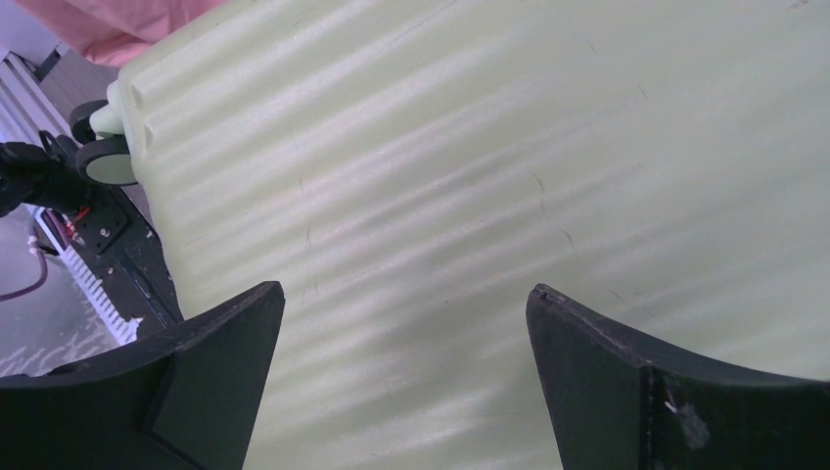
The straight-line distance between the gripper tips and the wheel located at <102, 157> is 11.5 inches.
